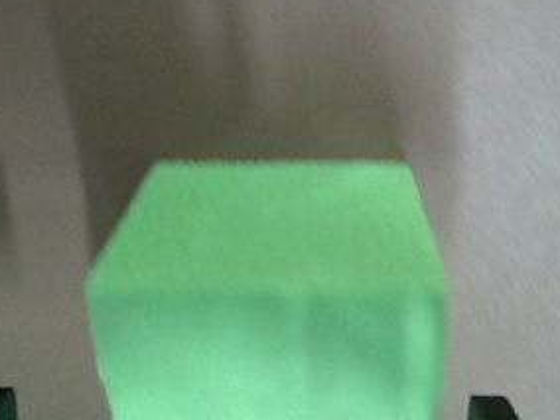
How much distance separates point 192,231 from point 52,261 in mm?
60

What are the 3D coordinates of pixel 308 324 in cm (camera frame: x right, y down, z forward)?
(0.5, 1.9, 13.1)

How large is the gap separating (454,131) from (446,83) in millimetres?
12

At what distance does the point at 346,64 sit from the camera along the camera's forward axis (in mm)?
169

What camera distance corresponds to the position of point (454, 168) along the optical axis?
0.18 metres

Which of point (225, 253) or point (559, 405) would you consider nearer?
point (225, 253)

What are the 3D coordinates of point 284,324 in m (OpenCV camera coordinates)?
(0.001, 0.019, 0.131)

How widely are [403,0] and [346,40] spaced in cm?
1.5

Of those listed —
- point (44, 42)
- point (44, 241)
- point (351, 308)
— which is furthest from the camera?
point (44, 241)

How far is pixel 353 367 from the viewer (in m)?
0.13

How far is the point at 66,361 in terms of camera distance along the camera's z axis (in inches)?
8.08

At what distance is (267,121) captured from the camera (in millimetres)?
175

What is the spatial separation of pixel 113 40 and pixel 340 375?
89 millimetres

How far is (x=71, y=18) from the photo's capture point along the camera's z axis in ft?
0.55

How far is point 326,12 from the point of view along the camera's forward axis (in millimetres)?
164

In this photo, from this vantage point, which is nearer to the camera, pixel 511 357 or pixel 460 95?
pixel 460 95

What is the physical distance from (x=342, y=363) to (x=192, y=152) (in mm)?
68

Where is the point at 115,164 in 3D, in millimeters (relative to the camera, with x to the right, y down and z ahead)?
(-39, -11, 181)

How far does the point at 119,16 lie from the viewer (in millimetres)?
167

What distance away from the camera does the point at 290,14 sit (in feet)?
0.54

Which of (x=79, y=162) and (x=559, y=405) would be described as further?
(x=559, y=405)

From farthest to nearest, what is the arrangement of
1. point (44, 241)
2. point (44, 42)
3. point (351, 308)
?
point (44, 241), point (44, 42), point (351, 308)
